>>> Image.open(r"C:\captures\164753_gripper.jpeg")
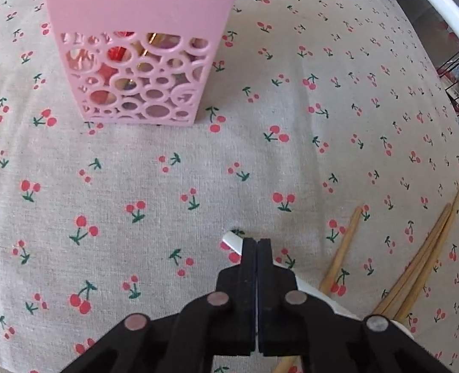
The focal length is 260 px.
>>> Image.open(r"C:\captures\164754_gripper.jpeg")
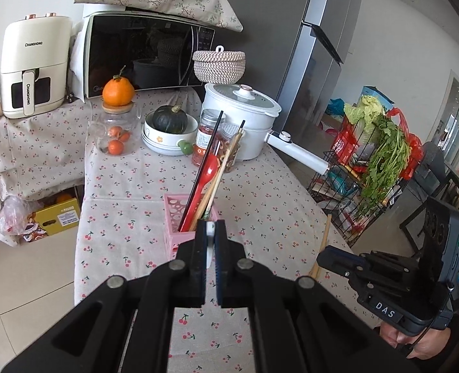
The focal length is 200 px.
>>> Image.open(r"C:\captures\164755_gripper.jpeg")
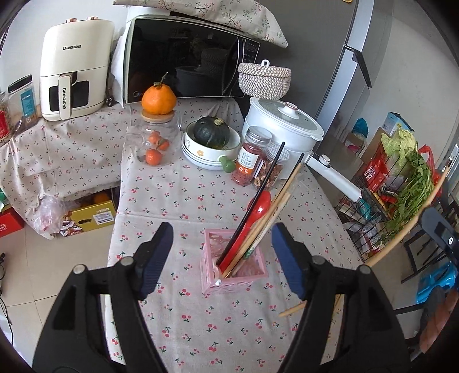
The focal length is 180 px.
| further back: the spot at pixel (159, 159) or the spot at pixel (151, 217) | spot at pixel (159, 159) |
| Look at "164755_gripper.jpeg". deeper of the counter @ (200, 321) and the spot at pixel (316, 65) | spot at pixel (316, 65) |
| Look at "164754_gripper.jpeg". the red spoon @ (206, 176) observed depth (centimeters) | 30 |
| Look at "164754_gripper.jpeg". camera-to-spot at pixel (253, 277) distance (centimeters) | 7 |
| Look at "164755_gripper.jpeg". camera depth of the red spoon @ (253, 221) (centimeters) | 23 |
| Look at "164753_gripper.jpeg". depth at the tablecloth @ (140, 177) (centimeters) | 14 |
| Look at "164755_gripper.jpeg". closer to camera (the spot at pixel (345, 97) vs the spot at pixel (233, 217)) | spot at pixel (233, 217) |
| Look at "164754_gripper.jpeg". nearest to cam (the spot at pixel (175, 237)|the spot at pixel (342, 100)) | spot at pixel (175, 237) |
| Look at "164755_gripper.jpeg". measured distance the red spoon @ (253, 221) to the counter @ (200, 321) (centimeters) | 18 |
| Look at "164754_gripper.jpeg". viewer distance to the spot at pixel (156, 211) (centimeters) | 37 |
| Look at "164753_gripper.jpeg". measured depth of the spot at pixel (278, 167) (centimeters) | 16 |
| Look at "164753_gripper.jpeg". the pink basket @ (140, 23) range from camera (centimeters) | 8 |
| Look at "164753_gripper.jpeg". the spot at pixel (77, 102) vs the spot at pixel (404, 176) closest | spot at pixel (77, 102) |
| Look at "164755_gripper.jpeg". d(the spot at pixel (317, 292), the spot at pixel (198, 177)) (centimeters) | 40 |
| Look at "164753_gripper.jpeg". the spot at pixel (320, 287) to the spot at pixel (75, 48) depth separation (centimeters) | 6 |
